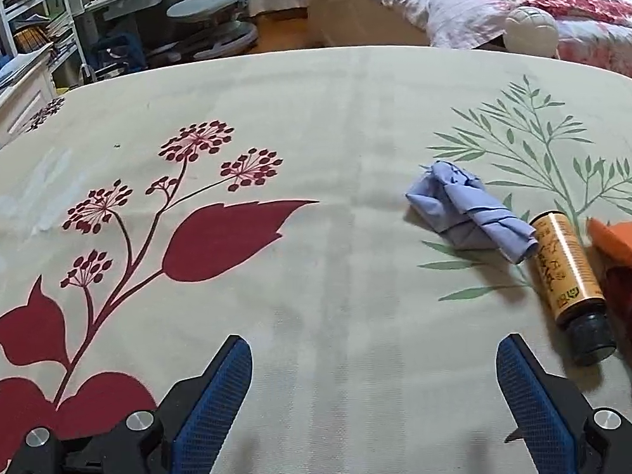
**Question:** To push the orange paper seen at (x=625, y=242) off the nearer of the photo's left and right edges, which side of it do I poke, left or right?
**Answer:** left

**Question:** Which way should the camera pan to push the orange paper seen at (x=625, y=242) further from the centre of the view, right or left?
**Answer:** left

